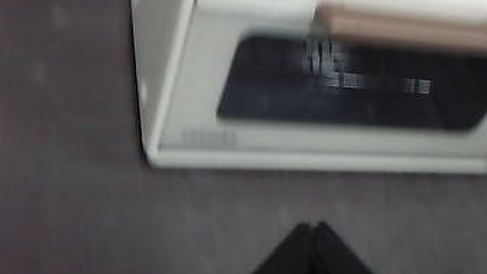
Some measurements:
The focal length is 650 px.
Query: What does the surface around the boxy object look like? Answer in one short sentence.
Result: It is a plain, dark, greyish-brown surface that looks blurry.
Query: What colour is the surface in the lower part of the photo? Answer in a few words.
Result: Dark greyish brown
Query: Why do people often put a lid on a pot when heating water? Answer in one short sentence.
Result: A lid keeps the heat in, so the water boils faster.
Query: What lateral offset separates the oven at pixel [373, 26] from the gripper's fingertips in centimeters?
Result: 3.7 to the right
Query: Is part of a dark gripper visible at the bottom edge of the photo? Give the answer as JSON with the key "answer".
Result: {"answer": "yes"}
